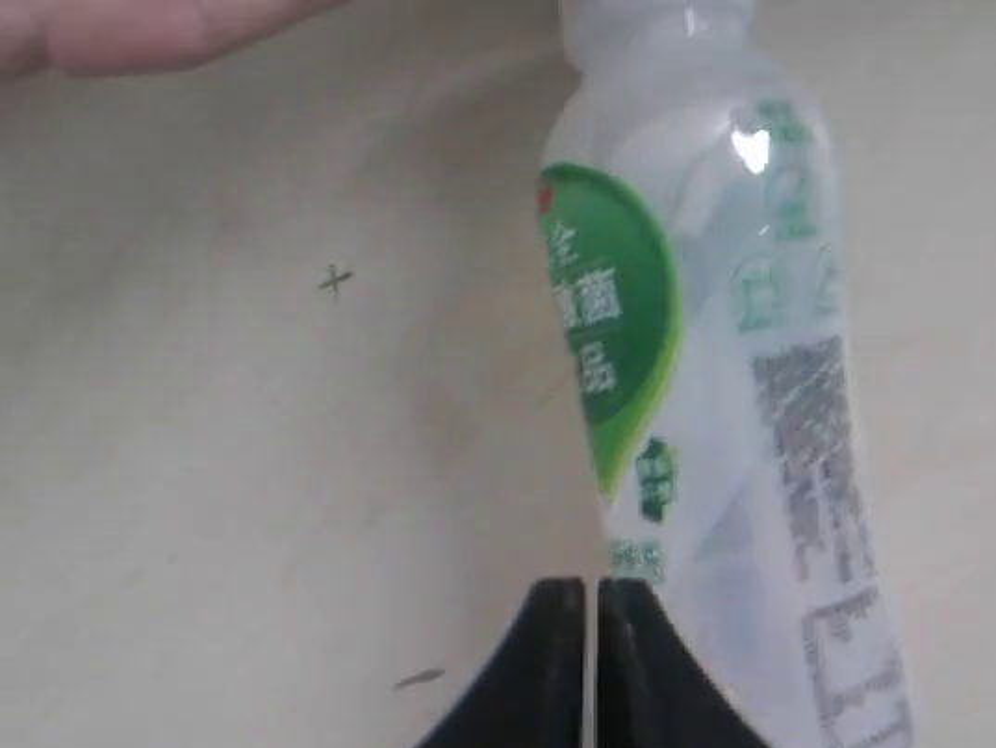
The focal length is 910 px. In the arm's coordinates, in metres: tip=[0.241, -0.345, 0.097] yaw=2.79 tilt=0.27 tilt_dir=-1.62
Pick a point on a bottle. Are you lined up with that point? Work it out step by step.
Bottle: at (690, 227)
Going straight down, the gripper lands at: (624, 535)
Error right in the image ≈ 0.012 m
Error up in the image ≈ 0.059 m
Image right, in the arm's axes = (cos(yaw), sin(yaw)) = (cos(2.79), sin(2.79)) = (-0.939, 0.344)
Image up, in the arm's axes = (-sin(yaw), cos(yaw)) = (-0.344, -0.939)
Move = error right × image right + error up × image up = 0.012 × (-0.939, 0.344) + 0.059 × (-0.344, -0.939) = (-0.032, -0.051) m
New position = tip + move = (0.241, -0.345) + (-0.032, -0.051) = (0.209, -0.396) m
Distance to move = √((-0.032)² + (-0.051)²) = 0.060 m
Lined up (within 0.02 m)? 0.060 ≥ 0.02, so no
